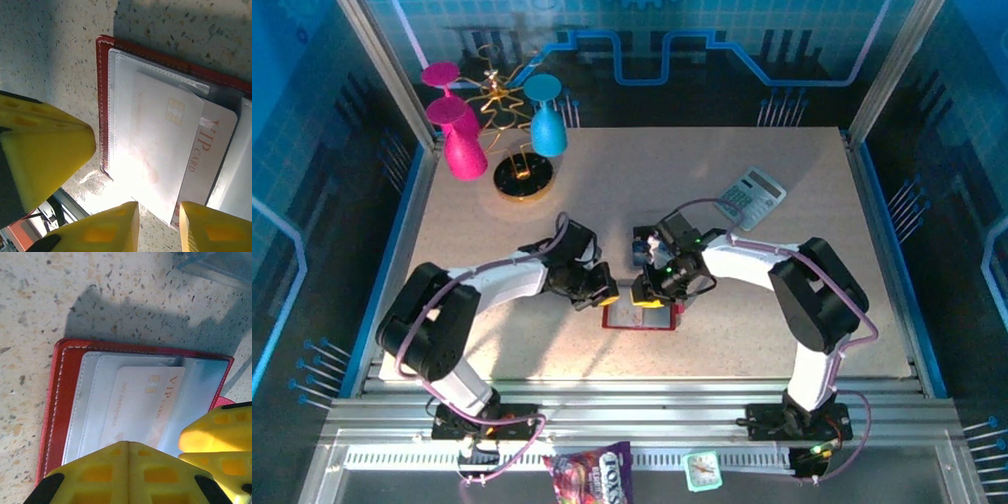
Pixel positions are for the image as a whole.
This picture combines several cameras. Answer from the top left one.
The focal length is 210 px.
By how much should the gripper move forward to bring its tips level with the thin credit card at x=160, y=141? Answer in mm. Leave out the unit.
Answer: 29
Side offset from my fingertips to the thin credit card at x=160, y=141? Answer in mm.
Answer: right: 1
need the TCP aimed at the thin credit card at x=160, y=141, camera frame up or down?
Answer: up
